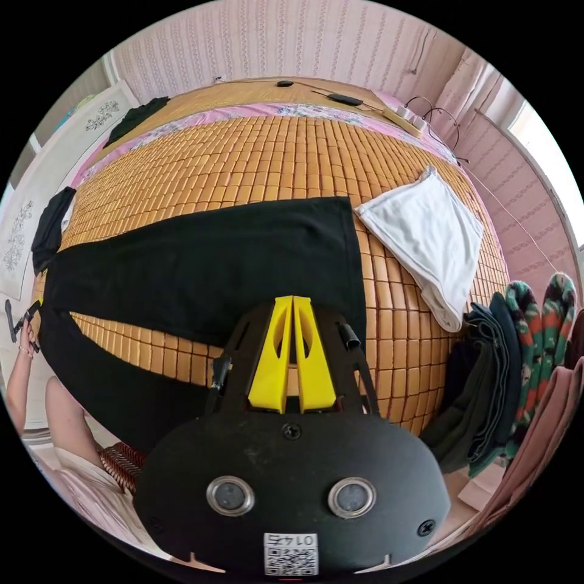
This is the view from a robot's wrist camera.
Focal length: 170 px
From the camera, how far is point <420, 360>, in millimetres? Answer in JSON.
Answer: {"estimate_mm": 203}
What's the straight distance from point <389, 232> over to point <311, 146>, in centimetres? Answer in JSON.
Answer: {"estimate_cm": 27.4}
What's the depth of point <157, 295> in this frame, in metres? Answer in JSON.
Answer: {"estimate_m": 0.208}
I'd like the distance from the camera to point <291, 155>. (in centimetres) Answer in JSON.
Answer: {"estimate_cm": 29.2}
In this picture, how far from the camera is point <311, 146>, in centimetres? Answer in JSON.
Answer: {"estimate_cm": 30.1}
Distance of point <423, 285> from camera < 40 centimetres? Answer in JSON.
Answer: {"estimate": true}
